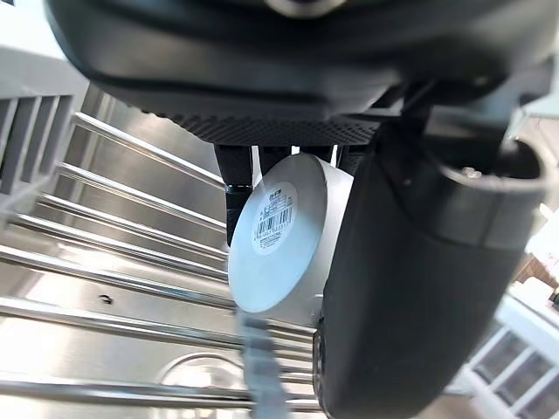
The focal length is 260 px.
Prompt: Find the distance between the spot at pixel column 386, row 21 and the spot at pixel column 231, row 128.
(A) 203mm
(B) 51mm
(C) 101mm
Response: B

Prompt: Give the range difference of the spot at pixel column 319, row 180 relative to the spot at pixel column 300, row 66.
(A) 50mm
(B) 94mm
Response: A

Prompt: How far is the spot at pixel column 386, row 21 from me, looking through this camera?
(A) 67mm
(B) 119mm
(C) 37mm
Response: C

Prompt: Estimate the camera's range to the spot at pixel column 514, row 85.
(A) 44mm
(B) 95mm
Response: A

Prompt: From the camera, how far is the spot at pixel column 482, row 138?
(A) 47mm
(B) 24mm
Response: A

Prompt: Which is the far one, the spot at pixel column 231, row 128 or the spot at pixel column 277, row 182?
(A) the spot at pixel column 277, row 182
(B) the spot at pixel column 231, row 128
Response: A

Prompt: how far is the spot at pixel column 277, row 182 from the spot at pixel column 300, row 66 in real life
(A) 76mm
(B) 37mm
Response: A

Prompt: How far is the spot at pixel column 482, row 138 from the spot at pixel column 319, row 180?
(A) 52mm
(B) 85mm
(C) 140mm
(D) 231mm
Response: A

